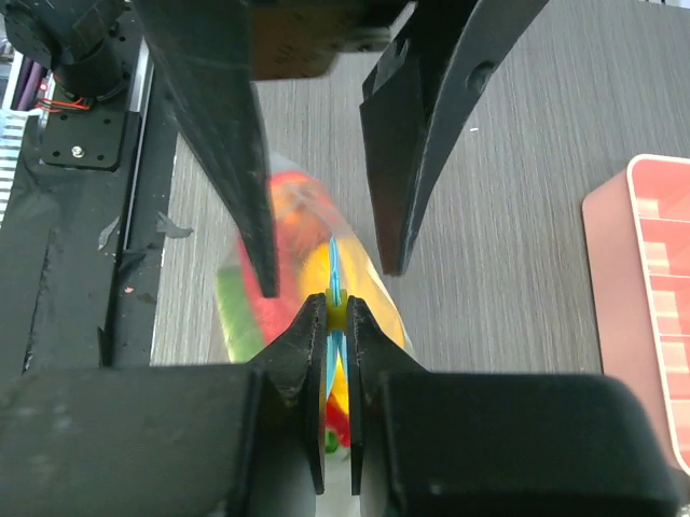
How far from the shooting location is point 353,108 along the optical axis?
1.579 ft

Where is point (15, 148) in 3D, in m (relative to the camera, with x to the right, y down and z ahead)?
(-0.321, -0.107, 0.405)

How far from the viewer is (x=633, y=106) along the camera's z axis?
554 millimetres

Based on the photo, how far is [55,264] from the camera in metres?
0.383

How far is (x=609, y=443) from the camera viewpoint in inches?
1.21

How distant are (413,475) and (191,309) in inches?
15.53

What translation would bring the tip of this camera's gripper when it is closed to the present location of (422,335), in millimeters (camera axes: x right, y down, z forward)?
(79, 60, 277)

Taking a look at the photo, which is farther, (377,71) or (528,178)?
(528,178)

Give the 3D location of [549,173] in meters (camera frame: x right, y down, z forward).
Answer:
(0.243, -0.101, 0.503)

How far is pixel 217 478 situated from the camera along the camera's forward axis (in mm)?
34

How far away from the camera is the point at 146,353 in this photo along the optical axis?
0.389m

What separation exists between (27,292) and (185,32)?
39.2 cm

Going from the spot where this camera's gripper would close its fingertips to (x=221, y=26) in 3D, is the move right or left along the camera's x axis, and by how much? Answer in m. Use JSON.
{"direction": "left", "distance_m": 0.022}

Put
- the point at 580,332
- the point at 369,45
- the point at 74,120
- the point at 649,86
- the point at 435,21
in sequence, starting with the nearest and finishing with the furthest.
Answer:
the point at 435,21
the point at 369,45
the point at 74,120
the point at 580,332
the point at 649,86

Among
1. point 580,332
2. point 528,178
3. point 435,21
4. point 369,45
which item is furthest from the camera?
point 528,178

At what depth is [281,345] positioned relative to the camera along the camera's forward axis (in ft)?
0.320

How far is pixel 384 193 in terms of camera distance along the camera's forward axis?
0.157m

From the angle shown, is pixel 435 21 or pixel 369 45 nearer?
pixel 435 21

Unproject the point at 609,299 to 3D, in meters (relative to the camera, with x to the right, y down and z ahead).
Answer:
(0.277, 0.044, 0.440)

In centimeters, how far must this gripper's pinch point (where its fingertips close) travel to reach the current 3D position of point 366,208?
31.1

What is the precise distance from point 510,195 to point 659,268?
0.650 ft

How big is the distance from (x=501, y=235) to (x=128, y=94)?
0.428 meters

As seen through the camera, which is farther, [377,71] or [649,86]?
[649,86]

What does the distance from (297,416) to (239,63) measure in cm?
7.3

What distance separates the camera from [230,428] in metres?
0.036

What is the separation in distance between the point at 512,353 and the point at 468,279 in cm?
8.9

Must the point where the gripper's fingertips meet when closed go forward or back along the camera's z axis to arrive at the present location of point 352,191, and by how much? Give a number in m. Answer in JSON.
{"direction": "forward", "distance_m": 0.305}
